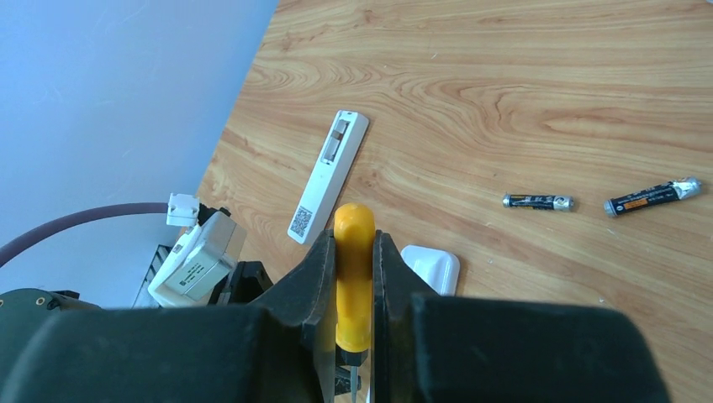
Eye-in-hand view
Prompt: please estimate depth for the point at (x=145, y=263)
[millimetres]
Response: 709mm

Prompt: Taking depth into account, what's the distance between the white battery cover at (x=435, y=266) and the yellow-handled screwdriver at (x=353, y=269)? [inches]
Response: 5.6in

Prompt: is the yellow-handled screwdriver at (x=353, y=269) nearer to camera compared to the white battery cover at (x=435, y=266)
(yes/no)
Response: Yes

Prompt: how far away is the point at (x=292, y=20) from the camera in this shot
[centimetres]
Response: 59.2cm

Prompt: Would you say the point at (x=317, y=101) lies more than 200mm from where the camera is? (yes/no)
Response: Yes

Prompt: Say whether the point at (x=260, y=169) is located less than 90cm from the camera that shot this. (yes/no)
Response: Yes

